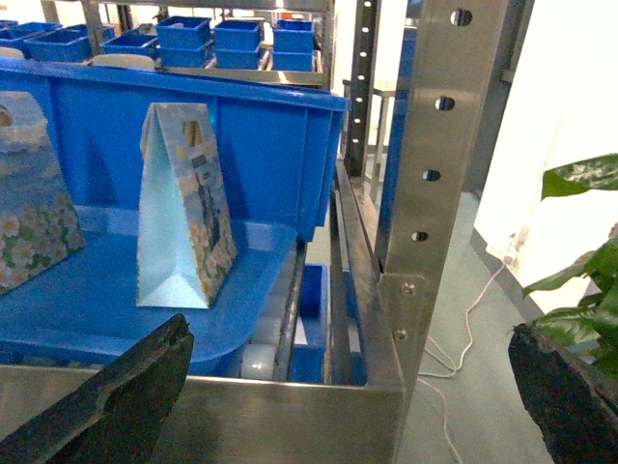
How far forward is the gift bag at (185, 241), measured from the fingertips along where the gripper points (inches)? Approximately 6.7 in
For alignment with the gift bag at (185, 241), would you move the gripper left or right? Left
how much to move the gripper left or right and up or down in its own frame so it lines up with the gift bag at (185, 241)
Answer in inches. 4.3 in left; 3.0 in down
